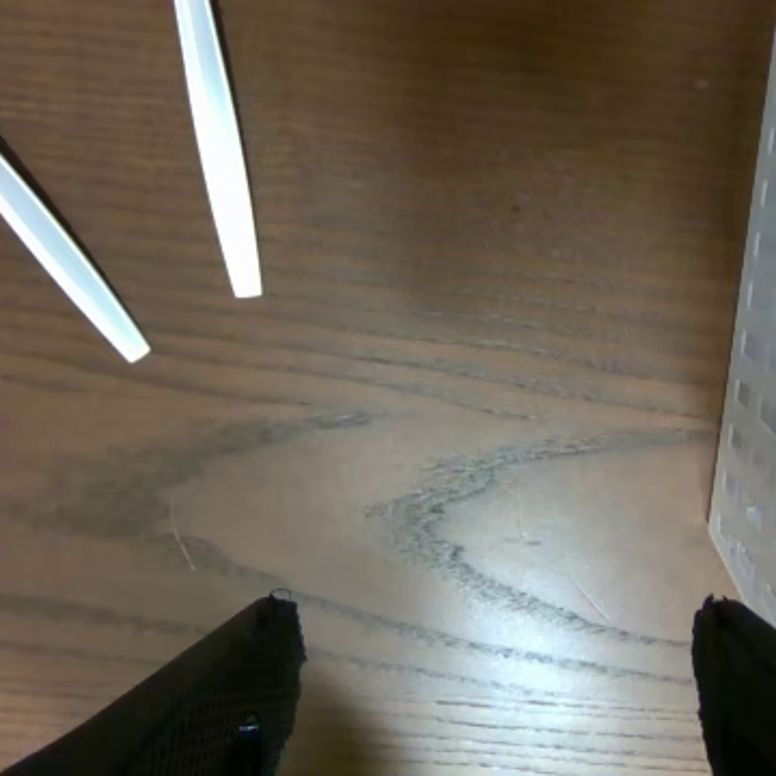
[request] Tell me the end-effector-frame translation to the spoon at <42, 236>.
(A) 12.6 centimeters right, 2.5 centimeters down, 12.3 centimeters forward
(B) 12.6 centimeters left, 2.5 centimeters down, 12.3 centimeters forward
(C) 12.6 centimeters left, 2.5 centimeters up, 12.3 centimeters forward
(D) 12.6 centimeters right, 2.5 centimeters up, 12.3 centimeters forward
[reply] C
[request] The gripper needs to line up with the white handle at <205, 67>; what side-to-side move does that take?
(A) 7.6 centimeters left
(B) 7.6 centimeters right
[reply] A
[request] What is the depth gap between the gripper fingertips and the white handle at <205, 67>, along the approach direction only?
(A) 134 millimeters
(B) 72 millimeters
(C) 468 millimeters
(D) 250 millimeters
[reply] A
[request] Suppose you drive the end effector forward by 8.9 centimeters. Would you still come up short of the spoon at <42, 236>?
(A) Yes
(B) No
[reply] A
